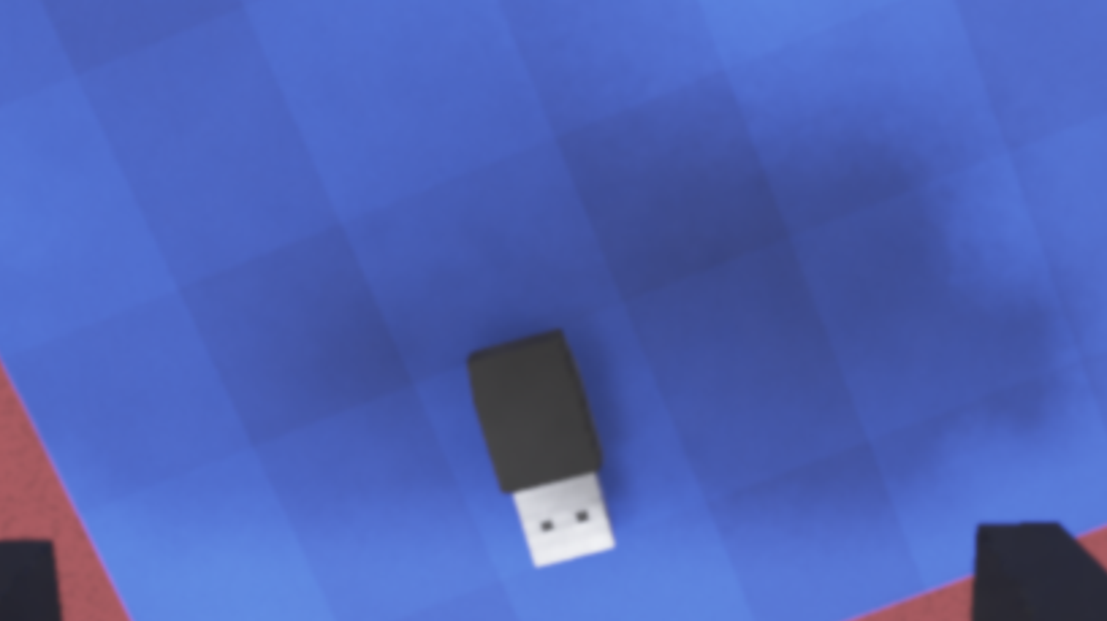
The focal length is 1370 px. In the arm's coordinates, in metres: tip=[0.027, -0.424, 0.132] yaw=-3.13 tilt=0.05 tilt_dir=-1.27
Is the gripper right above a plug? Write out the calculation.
Plug: at (544, 443)
Where the gripper would land: (542, 462)
Gap right in the image: about 0.000 m
Gap up in the image: about 0.002 m
Image right, in the arm's axes = (cos(yaw), sin(yaw)) = (cos(-3.13), sin(-3.13)) = (-1.000, -0.012)
Image up, in the arm's axes = (-sin(yaw), cos(yaw)) = (0.012, -1.000)
Move = gap right * image right + gap up * image up = 0.000 * (-1.000, -0.012) + 0.002 * (0.012, -1.000) = (0.000, -0.002) m
Goal = tip + move = (0.027, -0.424) + (0.000, -0.002) = (0.027, -0.426) m
Distance to move = sqrt(0.000^2 + (-0.002)^2) = 0.002 m
Lined up (within 0.02 m)? 0.002 < 0.02, so yes
